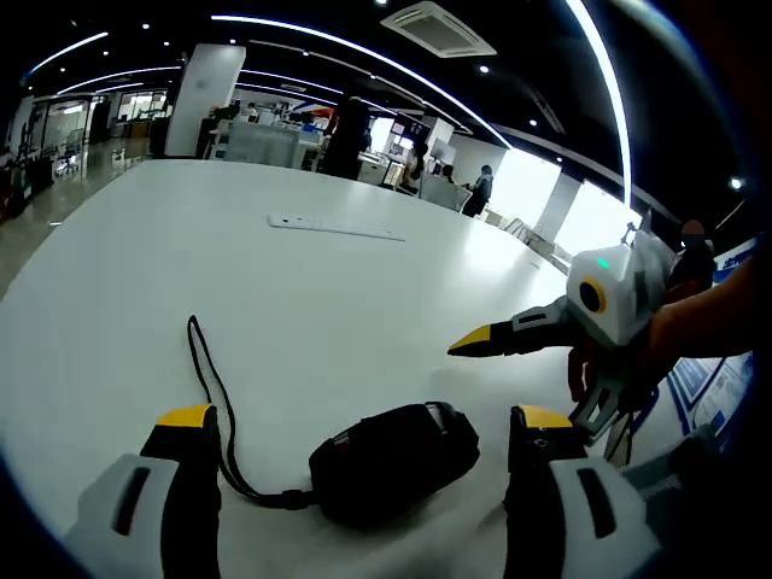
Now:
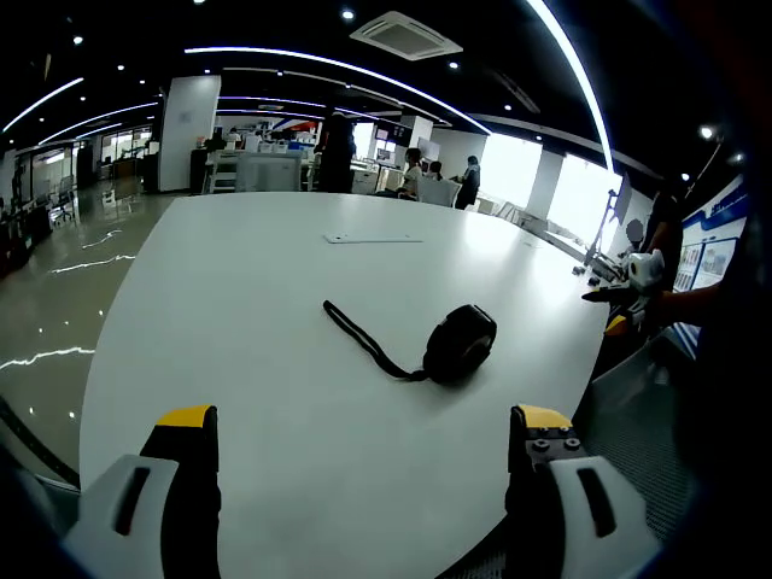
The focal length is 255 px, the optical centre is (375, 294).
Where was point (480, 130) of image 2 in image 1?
[500, 143]
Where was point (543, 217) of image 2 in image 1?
[550, 240]
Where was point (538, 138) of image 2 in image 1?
[558, 159]
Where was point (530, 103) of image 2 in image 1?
[556, 122]
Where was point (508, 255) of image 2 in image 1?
[509, 273]
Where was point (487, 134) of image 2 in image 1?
[507, 148]
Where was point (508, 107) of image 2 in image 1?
[533, 123]
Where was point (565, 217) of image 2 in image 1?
[573, 244]
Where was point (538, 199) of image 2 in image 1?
[548, 221]
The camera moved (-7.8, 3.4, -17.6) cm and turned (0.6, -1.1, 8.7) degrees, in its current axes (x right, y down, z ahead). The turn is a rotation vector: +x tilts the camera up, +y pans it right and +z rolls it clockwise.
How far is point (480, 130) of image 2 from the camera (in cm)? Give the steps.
Same point in image 1: (500, 143)
Lens distortion: too large to triangulate
Estimated depth ≈ 518.4 cm
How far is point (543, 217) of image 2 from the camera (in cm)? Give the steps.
Same point in image 1: (550, 240)
Lens distortion: too large to triangulate
Estimated depth ≈ 449.6 cm
